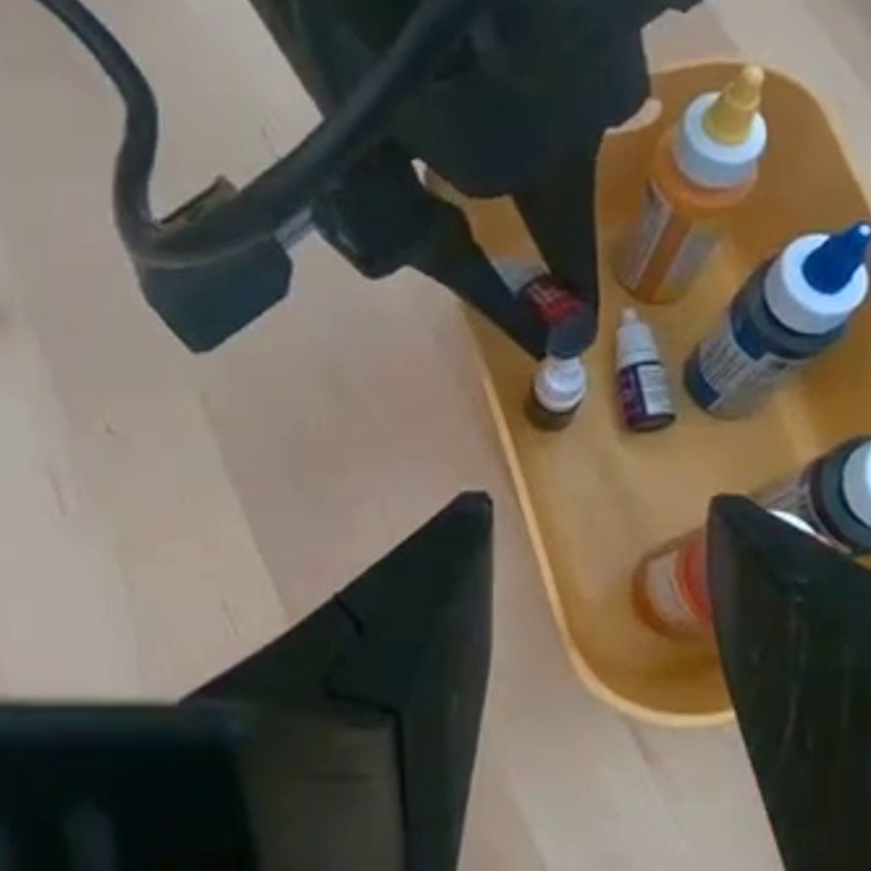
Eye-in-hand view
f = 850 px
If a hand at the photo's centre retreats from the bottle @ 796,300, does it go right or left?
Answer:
left
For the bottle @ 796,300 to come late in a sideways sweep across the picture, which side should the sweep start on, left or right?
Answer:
left
